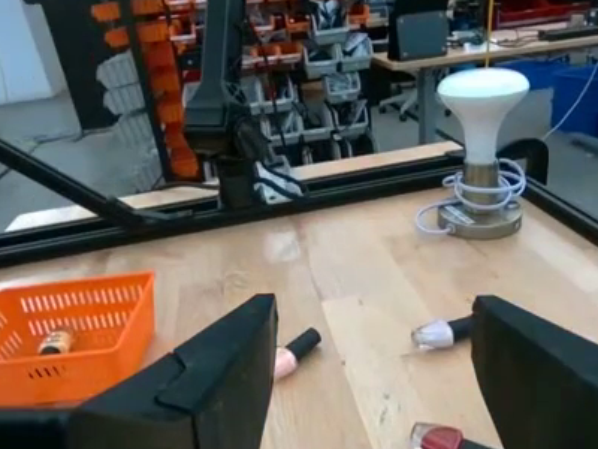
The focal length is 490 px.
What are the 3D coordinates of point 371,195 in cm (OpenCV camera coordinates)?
(10.1, -4.1, 67.0)

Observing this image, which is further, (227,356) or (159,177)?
(159,177)

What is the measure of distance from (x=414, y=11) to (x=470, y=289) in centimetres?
187.9

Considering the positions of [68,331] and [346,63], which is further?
[346,63]

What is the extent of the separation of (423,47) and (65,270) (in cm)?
190.1

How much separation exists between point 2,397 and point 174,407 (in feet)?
1.373

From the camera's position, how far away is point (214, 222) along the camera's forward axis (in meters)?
0.650

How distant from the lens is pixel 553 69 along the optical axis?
3317mm

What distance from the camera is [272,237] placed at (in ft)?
1.996

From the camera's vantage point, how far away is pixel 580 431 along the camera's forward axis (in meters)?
0.064

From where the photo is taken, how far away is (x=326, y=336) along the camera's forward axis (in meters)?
0.426

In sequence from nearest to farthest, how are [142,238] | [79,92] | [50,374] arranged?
[50,374], [142,238], [79,92]

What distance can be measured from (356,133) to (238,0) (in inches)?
67.39

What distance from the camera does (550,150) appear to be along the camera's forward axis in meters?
2.954

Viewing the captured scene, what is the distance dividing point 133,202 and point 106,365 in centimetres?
38.9

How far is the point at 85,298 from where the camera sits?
476 mm

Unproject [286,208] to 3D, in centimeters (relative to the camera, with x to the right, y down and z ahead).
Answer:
(-1.7, -2.1, 66.0)

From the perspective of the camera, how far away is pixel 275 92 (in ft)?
7.229

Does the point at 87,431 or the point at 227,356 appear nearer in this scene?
the point at 87,431

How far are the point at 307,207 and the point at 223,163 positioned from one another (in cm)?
12.6

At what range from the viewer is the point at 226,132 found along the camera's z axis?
60.3 centimetres

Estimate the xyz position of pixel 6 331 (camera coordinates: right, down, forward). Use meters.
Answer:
(-0.271, 0.099, 0.458)

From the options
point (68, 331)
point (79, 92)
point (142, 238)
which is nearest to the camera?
point (68, 331)
